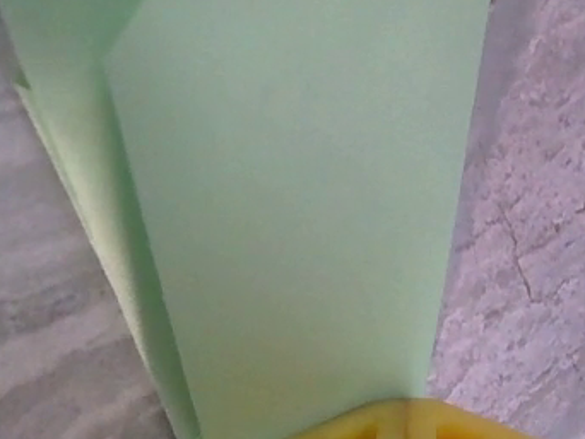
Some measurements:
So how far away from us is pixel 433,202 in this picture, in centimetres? Around 8.7 centimetres.
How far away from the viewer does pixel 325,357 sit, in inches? Estimated at 3.2 inches.
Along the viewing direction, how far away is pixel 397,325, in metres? Looks like 0.087 metres.
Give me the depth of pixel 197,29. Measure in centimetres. Close to 6.4 centimetres.
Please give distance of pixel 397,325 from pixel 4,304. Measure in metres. Somewhere around 0.046 metres.
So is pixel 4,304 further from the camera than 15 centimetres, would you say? no
